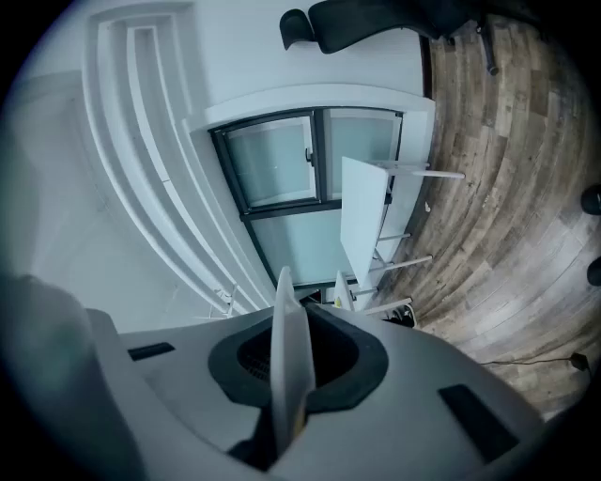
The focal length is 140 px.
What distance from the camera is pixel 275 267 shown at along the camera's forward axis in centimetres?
217.7

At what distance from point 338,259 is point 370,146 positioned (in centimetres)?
157.5

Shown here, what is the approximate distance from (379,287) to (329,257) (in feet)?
3.194

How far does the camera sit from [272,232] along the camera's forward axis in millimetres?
1698

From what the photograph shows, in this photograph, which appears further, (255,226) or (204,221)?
(255,226)

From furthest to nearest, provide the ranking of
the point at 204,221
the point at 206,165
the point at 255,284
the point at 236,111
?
the point at 255,284 > the point at 204,221 > the point at 206,165 > the point at 236,111

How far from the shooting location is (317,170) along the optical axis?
1186 mm

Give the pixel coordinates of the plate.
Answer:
[289, 367]

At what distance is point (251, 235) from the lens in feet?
5.467

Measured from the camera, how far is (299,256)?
201.7 cm

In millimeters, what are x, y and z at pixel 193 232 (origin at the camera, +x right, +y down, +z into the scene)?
(-955, -46, 1077)

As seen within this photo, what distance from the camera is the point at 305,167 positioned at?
4.008 feet

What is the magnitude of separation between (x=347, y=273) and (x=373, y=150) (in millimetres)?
1972

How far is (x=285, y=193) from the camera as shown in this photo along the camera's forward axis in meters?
1.377

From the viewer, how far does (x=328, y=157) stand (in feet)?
3.813

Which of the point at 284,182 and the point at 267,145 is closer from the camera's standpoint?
the point at 267,145

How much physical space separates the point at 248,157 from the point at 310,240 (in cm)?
118.9

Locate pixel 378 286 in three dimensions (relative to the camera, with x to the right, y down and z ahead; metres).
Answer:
(1.240, 0.782, 2.070)
